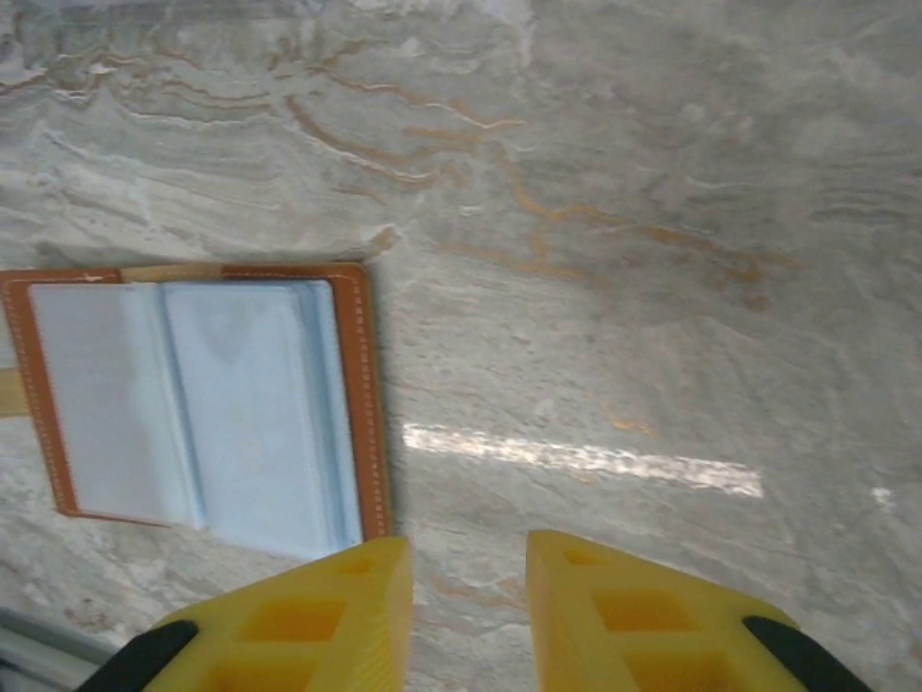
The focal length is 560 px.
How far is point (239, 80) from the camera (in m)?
0.17
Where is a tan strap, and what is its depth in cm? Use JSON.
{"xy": [15, 404], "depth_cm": 23.3}
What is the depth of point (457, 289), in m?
0.16
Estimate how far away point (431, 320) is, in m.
0.17
